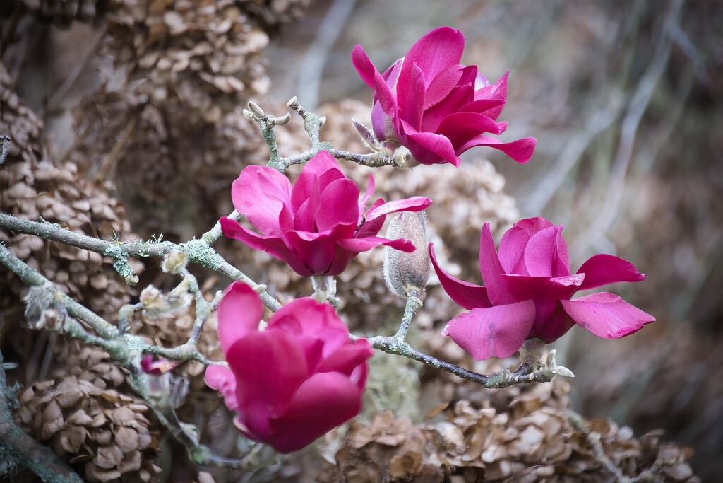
[INFO] true distance the bud sheath near 404,263 to the magnolia petal near 266,374: 147 mm
[INFO] the curved pink petal near 314,411 vs the surface at 153,97 closest: the curved pink petal near 314,411
[INFO] which nearer the magnolia petal near 266,374 vs the bud sheath near 404,263: the magnolia petal
[INFO] the magenta magnolia flower near 536,293 distance from the curved pink petal near 314,411: 150 mm
